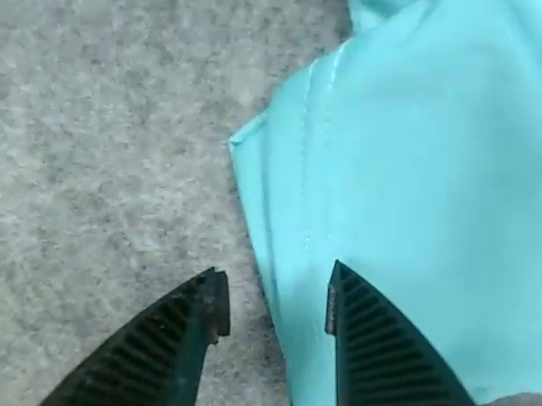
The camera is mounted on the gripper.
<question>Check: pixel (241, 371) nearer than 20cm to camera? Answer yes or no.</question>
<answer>Yes.</answer>
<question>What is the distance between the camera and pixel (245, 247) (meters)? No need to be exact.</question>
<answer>0.14m.</answer>
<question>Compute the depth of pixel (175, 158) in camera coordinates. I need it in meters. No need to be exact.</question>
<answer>0.13m.</answer>
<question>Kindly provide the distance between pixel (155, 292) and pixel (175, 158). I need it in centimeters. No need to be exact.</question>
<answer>4cm.</answer>
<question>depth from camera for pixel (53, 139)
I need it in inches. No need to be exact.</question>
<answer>5in.</answer>
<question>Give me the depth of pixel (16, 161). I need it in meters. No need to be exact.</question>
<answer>0.13m.</answer>
